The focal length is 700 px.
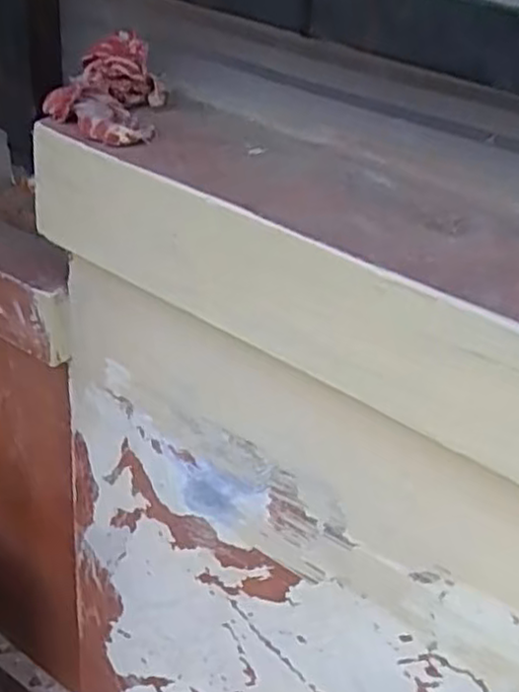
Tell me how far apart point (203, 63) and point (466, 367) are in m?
0.28

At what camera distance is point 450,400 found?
384mm

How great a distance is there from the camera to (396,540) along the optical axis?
0.48 m

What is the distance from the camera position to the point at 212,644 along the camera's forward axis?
27.05 inches

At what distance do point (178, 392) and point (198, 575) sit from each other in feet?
0.69

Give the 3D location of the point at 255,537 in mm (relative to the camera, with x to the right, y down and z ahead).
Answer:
(-5, 158, 563)

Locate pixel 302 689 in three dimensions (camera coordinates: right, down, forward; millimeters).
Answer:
(40, 322, 636)

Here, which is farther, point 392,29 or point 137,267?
point 137,267

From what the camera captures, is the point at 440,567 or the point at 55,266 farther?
the point at 55,266

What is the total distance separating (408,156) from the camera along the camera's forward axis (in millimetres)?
471

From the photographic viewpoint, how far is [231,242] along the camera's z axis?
0.41m

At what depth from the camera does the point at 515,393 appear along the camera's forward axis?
0.36 metres

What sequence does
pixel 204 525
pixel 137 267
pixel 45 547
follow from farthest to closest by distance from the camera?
pixel 45 547 → pixel 204 525 → pixel 137 267

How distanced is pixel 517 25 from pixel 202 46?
7.86 inches

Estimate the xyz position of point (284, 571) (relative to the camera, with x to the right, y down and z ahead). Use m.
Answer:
(0.020, 0.185, 0.564)

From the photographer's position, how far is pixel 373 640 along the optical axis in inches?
21.39

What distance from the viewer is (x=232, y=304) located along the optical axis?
0.43 meters

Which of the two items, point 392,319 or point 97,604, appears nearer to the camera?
point 392,319

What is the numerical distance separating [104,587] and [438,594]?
41.8 cm

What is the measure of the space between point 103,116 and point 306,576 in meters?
0.37

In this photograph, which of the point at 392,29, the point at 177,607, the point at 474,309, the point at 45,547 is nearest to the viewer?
the point at 474,309

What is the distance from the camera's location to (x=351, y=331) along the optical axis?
15.47 inches

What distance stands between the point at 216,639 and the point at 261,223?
1.513ft
